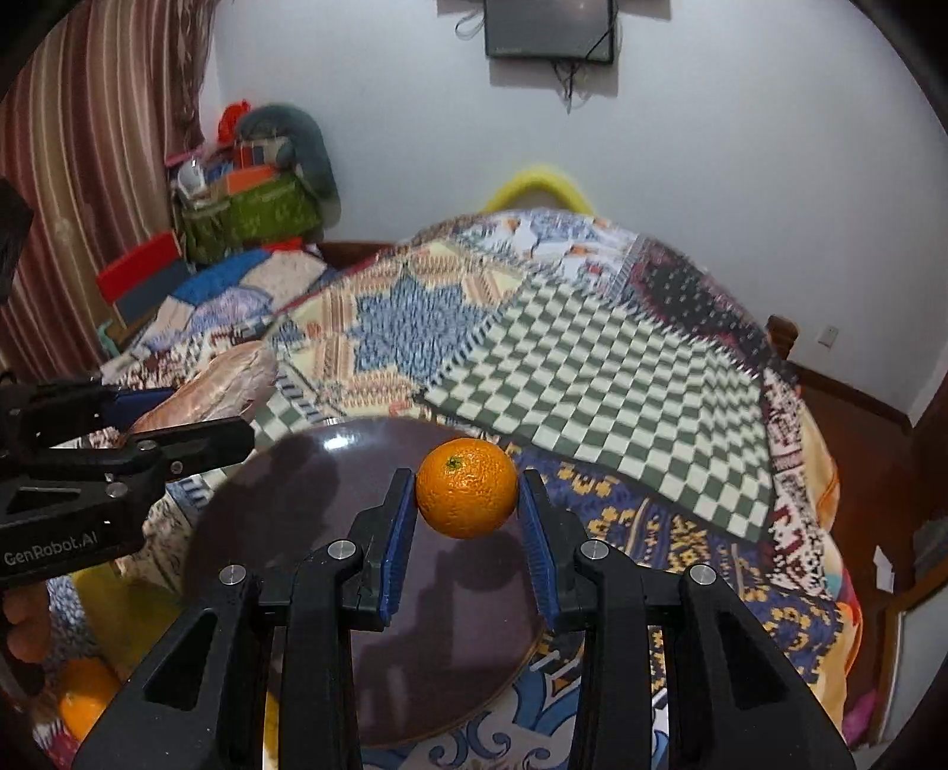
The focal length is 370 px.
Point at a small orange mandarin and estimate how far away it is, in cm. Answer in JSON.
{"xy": [466, 485], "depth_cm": 10.5}
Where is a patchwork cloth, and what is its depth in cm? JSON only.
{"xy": [587, 381], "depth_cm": 26.8}
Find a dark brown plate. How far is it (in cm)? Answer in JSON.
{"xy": [466, 626], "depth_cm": 13.8}
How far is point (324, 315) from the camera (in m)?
0.323
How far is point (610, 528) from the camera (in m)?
0.179
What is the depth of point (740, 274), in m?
0.958
